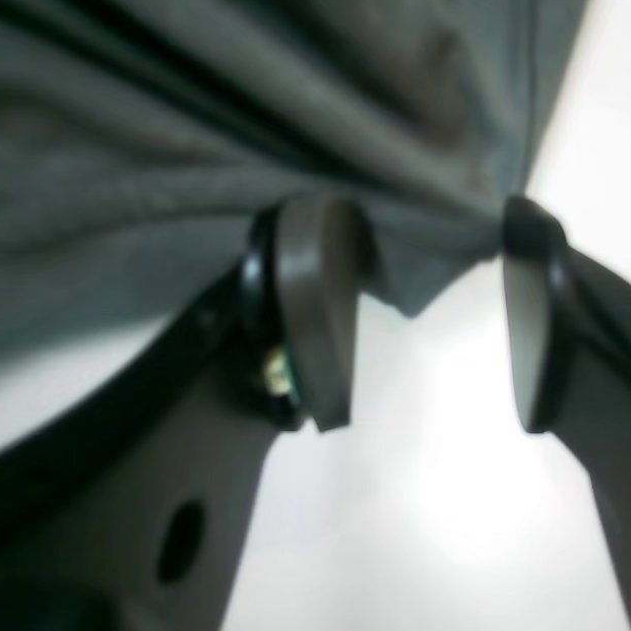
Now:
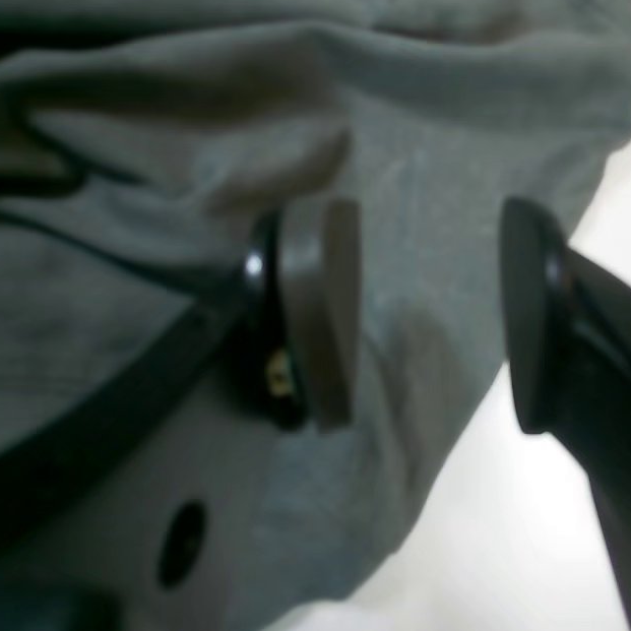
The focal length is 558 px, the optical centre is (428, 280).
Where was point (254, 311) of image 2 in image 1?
on the gripper
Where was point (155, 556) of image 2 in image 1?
on the gripper
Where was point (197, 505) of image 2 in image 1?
on the gripper
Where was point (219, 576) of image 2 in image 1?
on the gripper
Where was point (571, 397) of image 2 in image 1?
on the gripper
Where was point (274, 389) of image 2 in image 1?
on the gripper
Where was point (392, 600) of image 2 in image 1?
out of view
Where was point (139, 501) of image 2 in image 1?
on the gripper
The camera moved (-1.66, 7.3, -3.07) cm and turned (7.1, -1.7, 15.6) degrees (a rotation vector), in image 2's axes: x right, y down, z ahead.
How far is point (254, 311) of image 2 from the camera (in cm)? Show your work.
Match in image 1: it moves with the camera, so can't triangulate
Depth by eye ≈ 8.3 cm
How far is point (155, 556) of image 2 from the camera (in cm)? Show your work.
Match in image 1: it moves with the camera, so can't triangulate
Depth by eye ≈ 6.4 cm
